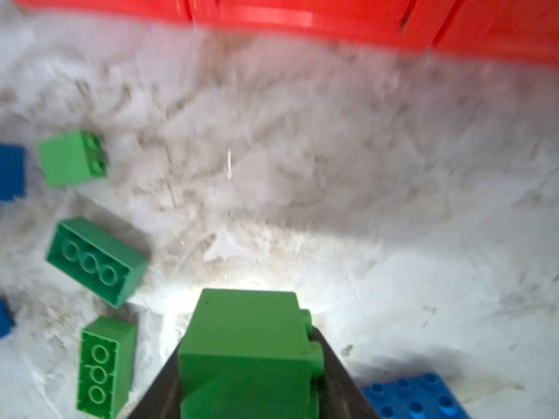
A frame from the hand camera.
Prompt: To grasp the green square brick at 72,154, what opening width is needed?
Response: Just about 44 mm.

